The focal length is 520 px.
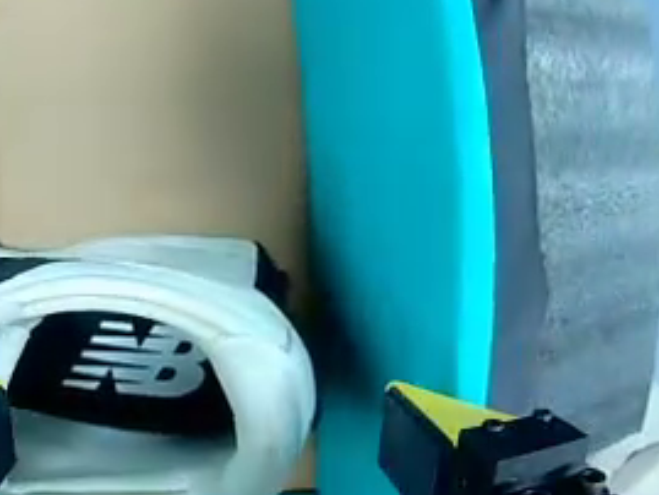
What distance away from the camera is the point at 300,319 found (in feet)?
0.79

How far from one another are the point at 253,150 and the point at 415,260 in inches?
4.54

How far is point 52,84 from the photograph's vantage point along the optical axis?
19.8 centimetres

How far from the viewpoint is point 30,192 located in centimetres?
20.1

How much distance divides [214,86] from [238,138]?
0.084 feet

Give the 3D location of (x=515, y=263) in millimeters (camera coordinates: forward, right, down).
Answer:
(277, 105, 10)

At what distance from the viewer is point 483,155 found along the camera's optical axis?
4.32 inches

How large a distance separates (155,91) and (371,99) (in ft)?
0.36

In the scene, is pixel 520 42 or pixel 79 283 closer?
pixel 79 283

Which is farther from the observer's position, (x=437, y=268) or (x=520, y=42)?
(x=520, y=42)

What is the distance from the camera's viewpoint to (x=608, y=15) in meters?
0.28

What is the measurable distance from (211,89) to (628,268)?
0.937ft

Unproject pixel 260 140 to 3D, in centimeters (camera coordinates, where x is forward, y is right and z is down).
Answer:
(22.6, -3.0, -4.7)

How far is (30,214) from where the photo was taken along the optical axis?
203 mm

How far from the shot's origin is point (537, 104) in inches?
10.79

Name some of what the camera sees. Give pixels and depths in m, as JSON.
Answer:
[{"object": "shoebox", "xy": [393, 86], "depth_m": 0.137}, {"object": "shoe", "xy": [84, 363], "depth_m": 0.171}]

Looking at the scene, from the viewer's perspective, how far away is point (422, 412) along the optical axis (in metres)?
0.10
